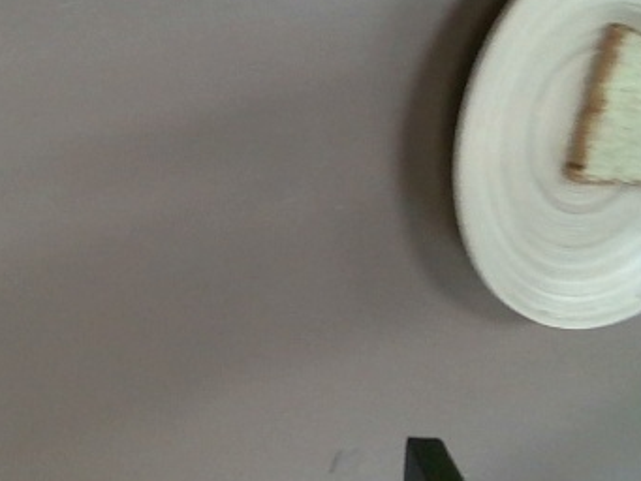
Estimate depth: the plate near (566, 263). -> Around 596 millimetres.
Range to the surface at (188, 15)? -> Around 406 millimetres.
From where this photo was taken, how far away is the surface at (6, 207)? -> Around 386 millimetres.
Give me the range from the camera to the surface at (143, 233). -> Around 433 millimetres.
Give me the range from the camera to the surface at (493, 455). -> Around 655 millimetres.
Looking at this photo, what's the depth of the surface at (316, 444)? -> Around 552 millimetres.
